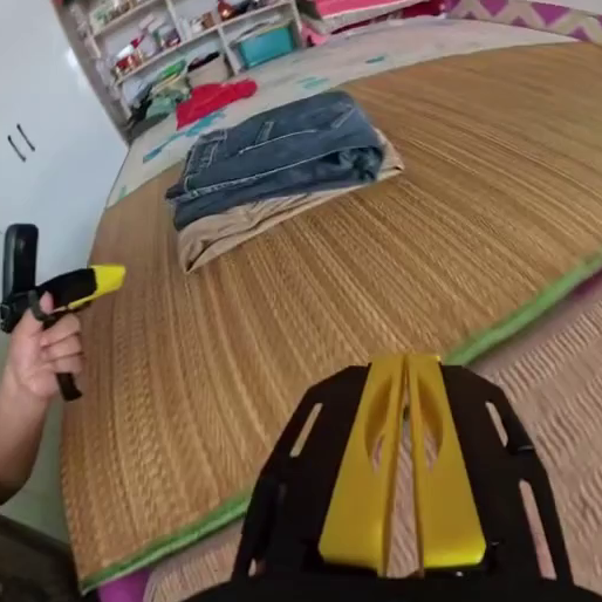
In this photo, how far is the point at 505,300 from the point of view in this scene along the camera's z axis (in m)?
0.415

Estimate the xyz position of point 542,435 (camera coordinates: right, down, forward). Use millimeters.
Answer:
(277, 155, 291)

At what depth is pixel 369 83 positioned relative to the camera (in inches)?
50.14

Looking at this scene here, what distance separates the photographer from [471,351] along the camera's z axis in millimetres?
390

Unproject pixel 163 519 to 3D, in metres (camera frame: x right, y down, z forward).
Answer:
(-0.234, 0.311, 0.430)

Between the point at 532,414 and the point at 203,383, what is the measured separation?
49.4 cm

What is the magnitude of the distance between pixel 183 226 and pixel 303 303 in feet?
1.283

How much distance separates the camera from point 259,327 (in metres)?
0.562

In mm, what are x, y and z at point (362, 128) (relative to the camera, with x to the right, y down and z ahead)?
(112, -380, 678)

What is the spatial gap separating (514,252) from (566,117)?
2.194 ft

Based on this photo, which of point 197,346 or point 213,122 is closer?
point 197,346

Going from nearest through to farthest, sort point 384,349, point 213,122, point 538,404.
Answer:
point 538,404, point 384,349, point 213,122

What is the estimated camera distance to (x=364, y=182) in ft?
2.225

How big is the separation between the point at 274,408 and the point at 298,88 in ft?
5.507

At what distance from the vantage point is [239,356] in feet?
1.771

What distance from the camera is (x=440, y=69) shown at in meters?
1.199

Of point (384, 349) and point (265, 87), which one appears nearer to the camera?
point (384, 349)

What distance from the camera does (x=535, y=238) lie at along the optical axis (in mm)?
460

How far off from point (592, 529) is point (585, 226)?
50.7cm

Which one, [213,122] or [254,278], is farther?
[213,122]

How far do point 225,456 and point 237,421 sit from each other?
0.174 feet

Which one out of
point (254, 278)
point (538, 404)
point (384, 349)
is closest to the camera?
point (538, 404)

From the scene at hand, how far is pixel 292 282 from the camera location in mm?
596
